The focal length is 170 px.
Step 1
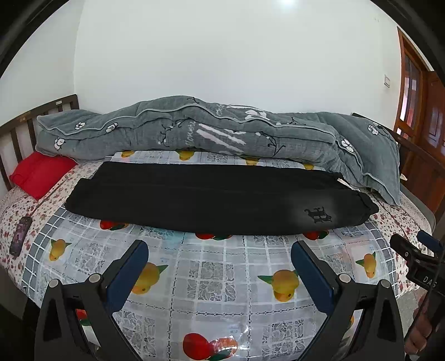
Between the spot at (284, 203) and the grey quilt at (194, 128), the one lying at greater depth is the grey quilt at (194, 128).
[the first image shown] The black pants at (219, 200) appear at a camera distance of 41.0 cm.
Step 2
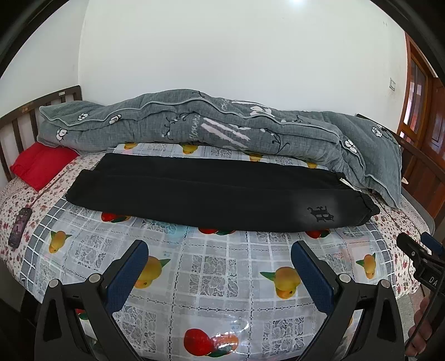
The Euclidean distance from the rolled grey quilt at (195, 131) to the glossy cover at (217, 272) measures 48.0 cm.
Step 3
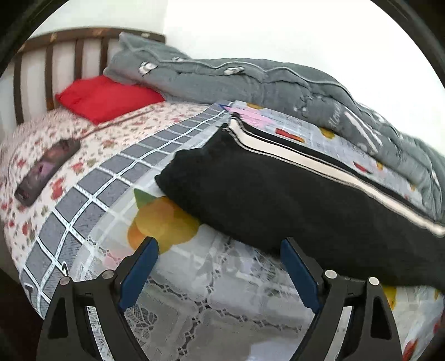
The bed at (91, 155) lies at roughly 19.1 cm from the camera.
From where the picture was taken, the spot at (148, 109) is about 39.6 cm away.
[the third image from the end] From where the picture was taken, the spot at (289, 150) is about 59.2 cm away.
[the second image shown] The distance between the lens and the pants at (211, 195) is 40.5 cm.
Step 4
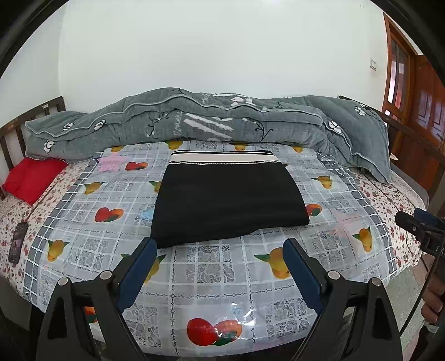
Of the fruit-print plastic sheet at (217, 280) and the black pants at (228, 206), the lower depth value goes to the fruit-print plastic sheet.
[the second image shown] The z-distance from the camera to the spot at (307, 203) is 39.6 cm.
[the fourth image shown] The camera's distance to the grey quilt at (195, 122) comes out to 56.8 cm.
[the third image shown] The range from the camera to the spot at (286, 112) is 47.9 cm.
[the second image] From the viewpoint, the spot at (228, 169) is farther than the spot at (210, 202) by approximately 14.4 cm.
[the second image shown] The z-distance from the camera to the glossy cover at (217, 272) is 26.9 cm.
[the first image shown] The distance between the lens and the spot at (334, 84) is 68.4 cm.
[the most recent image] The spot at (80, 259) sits 23.9 cm from the camera.
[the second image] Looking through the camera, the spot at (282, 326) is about 19.9 cm away.
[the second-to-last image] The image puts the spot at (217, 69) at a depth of 45.9 cm.
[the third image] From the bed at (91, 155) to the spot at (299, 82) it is 60.9 cm.
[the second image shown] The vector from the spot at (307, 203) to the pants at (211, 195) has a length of 24.3 cm.
